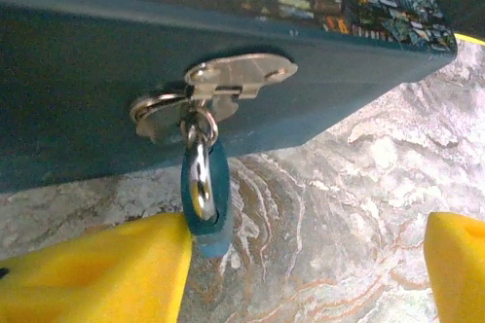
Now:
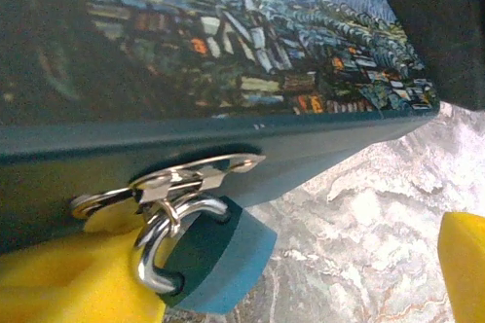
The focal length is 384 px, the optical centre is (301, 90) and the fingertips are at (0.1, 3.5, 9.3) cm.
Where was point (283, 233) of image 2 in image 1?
[308, 166]
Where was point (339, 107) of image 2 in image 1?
[363, 32]
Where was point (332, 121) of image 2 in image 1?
[356, 42]
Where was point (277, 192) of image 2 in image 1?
[306, 134]
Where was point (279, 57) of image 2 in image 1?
out of view
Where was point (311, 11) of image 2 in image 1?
out of view
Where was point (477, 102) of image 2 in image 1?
out of view
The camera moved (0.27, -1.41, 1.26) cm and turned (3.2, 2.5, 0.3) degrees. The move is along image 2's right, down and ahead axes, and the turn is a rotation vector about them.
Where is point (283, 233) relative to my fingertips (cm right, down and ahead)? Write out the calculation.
Same point in image 1: (308, 166)
Lens distortion: small
Corrected for the turn = (308, 166) rotated by (-3.2, -2.5, -0.3) degrees = (292, 189)
Parallax in y = 189 - 233 = -44 px
Pixels from centre = 189 - 90 = 99 px
Depth = (focal length * move down - pixels from centre * move ahead) / parallax = (384 * (-1.41) - 99 * 1.26) / (-44) = (-541.44 - 124.74) / (-44) = -666.18 / (-44) = 15.1 cm
Right of the camera = (x - centre x) * depth / focal length = (283 - 301) * 15.1 / 384 = -0.7 cm
Down from the camera = (y - centre y) * depth / focal length = (233 - 90) * 15.1 / 384 = 5.6 cm
Offset = (right, down, depth) - fingertips = (-0.7, 5.6, 15.1) - (0.1, 3.5, 9.3) = (-0.8, 2.1, 5.8) cm
Between the fingers? no
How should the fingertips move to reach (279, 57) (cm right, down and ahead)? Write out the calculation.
Same point in image 1: out of view, so can't triangulate
Depth by eye: about 7.6 cm
Right of the camera = (x - centre x) * depth / focal length = (279 - 301) * 7.6 / 384 = -0.4 cm
Down from the camera = (y - centre y) * depth / focal length = (57 - 90) * 7.6 / 384 = -0.7 cm
Offset = (right, down, depth) - fingertips = (-0.4, -0.7, 7.6) - (0.1, 3.5, 9.3) = (-0.5, -4.2, -1.7) cm
Between the fingers? no
